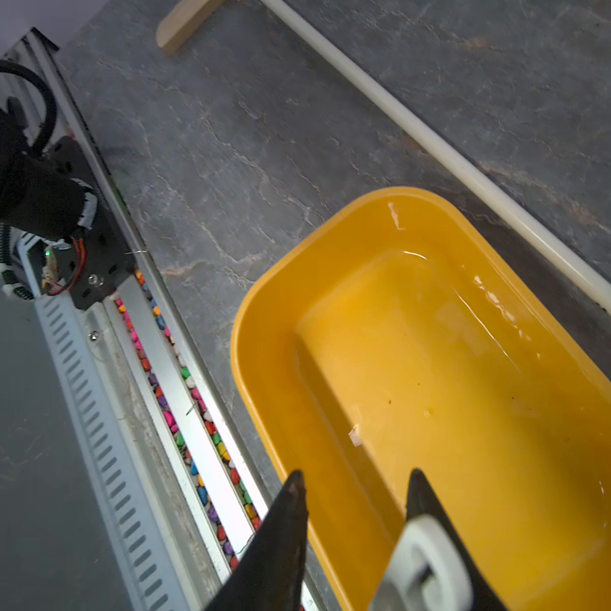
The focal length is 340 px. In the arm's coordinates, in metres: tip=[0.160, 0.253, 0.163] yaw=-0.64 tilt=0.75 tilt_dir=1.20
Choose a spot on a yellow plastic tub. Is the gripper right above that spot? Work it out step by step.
Yellow plastic tub: at (406, 361)
Going straight down, the gripper lands at: (407, 433)
Error right in the image ≈ 0.000 m
Error up in the image ≈ 0.046 m
Image right, in the arm's axes = (cos(yaw), sin(yaw)) = (cos(-0.64), sin(-0.64)) = (0.802, -0.597)
Image up, in the arm's axes = (-sin(yaw), cos(yaw)) = (0.597, 0.802)
Move = error right · image right + error up · image up = 0.000 · (0.802, -0.597) + 0.046 · (0.597, 0.802) = (0.027, 0.037) m
Target = tip + move = (0.160, 0.253) + (0.027, 0.037) = (0.187, 0.290) m
Distance to move = √(0.027² + 0.037²) = 0.046 m
Lined up (within 0.02 m)? 0.046 ≥ 0.02, so no
